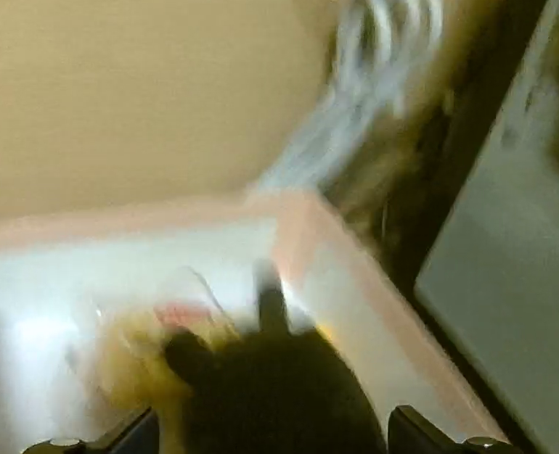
how far is the surface at (409, 166) from the surface at (412, 402) in real life
Answer in cm.
Roughly 15.0 cm.
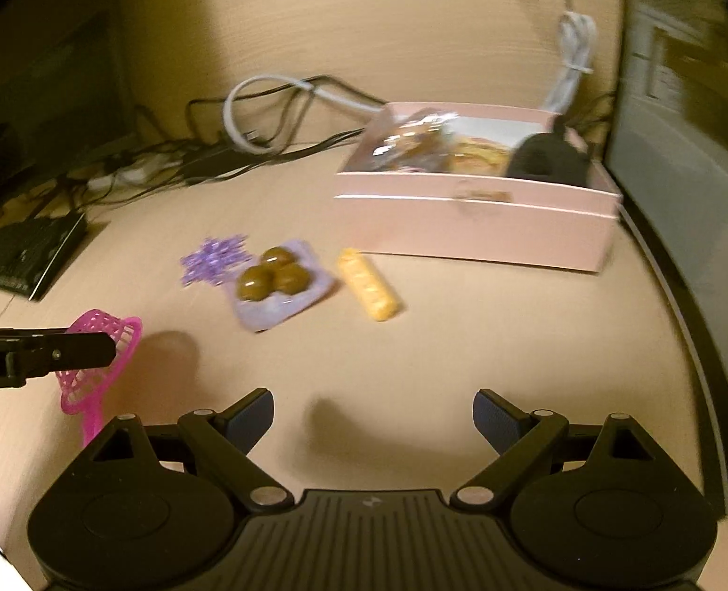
how far is the surface at (312, 17) from the surface at (557, 383) in real life
Answer in cm.
Roughly 45.1 cm.
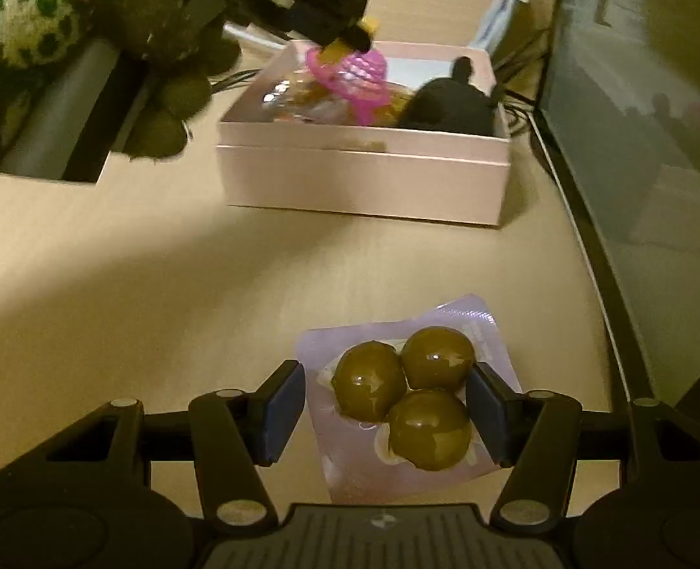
how far is the surface at (356, 310) from the surface at (213, 208) in real life
Answer in cm.
Roughly 14.4 cm.
